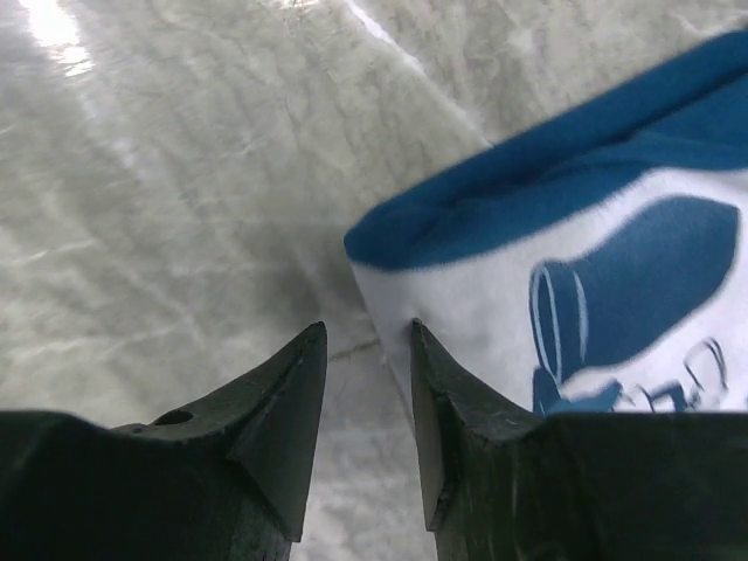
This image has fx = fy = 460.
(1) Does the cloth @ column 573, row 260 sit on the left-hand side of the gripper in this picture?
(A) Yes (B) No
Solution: (B)
